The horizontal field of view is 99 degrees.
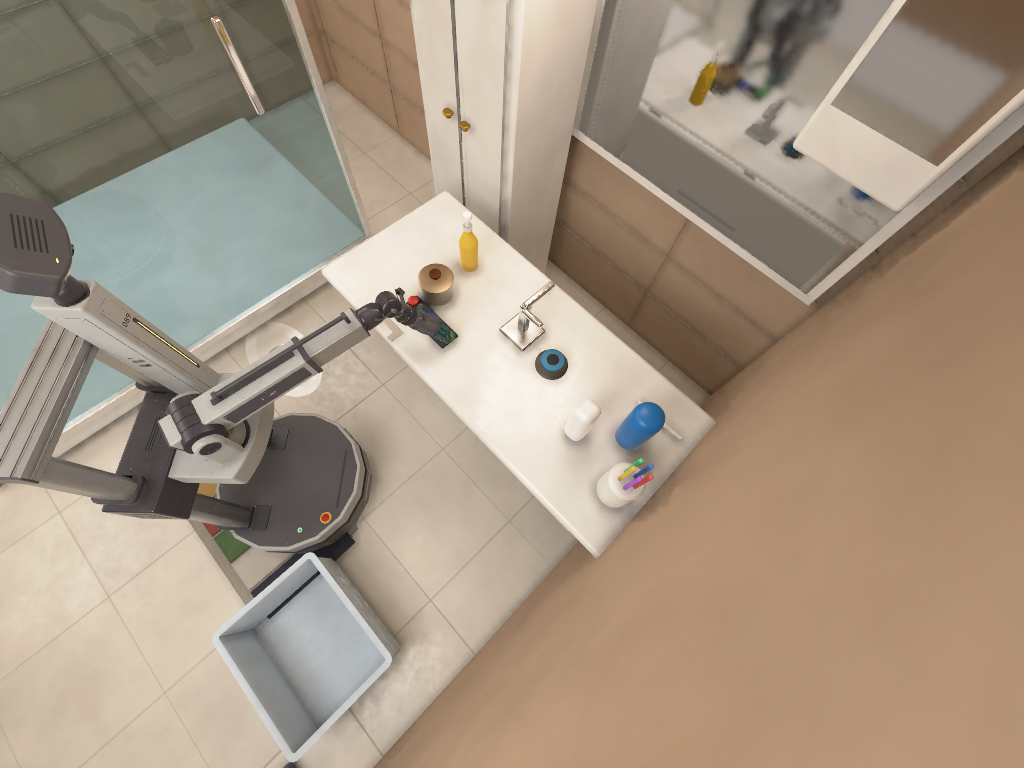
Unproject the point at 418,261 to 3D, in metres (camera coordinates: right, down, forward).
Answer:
(-0.372, -0.488, 1.747)

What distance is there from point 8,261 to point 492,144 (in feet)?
4.627

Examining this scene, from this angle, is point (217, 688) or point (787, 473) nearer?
point (787, 473)

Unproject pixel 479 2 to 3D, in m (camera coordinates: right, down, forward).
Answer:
(-0.097, -1.136, 1.307)

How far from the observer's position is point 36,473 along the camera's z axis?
974mm

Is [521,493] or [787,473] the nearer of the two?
[787,473]

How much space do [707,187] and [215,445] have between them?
185.3cm

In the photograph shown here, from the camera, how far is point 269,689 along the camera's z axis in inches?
66.64

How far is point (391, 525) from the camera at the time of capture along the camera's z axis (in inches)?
83.50

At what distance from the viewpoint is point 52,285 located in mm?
823

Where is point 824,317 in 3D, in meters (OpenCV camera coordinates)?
(1.011, -0.215, 1.419)

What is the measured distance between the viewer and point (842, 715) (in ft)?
0.848

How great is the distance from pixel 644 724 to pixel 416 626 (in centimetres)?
180.0

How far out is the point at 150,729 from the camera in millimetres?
1764

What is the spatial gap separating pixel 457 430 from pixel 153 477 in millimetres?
1286

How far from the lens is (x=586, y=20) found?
4.742 ft

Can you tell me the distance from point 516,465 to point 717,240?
1.254m

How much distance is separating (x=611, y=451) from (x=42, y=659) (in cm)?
250.6

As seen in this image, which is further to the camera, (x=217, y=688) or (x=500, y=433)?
(x=217, y=688)

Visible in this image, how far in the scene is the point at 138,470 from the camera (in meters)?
1.309

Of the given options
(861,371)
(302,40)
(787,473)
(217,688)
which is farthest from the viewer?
(217,688)

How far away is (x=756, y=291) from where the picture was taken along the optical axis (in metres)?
1.830

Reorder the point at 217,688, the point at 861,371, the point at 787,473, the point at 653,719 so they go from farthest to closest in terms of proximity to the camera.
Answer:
the point at 217,688 > the point at 861,371 > the point at 787,473 > the point at 653,719
